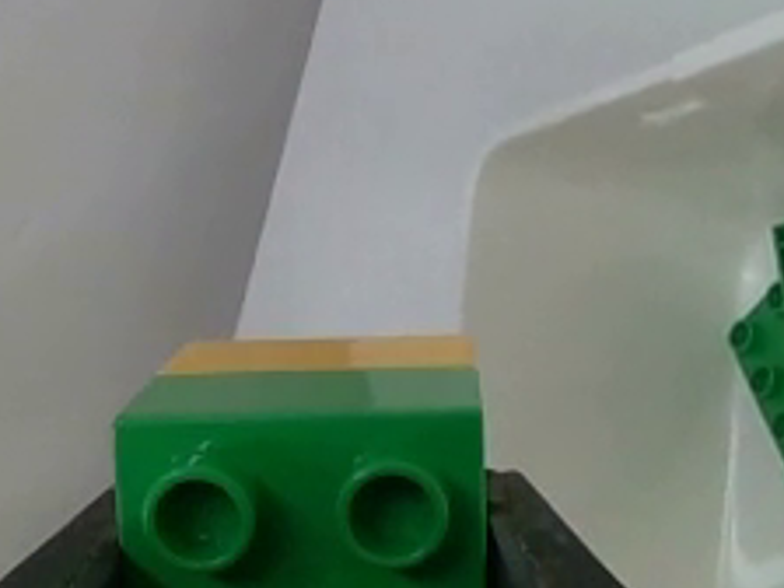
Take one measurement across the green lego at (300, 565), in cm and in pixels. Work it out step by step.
Physical size: about 3.1 cm
Endpoints: (130, 570), (483, 560)
Apparent size = sqrt((483 - 130)^2 + (570 - 560)^2) = 353 px
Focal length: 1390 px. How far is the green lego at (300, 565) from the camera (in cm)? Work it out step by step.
Distance from the camera = focal length * physical size / apparent size = 1390 * 3.1 / 353 = 12.2 cm
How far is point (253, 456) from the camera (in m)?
0.119
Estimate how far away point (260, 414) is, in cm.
12.0
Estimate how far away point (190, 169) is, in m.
0.764
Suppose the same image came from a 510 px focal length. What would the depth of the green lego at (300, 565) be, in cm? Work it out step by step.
Distance from the camera = focal length * physical size / apparent size = 510 * 3.1 / 353 = 4.5 cm
